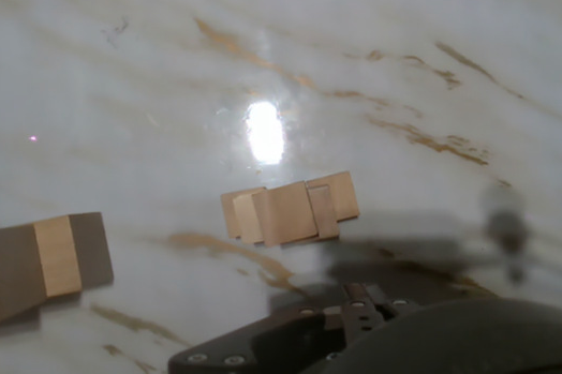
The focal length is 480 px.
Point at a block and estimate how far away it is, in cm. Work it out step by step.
Location: (339, 181)
Edges: (327, 176), (339, 220)
Size in the image = sqrt((339 - 327)^2 + (220 - 176)^2) = 46 px
True size: about 3.0 cm
Depth = focal length * true size / size in the image = 480 * 3.0 / 46 = 31.3 cm
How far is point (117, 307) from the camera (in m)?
0.350
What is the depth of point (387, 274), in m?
0.345
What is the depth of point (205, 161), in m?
0.349
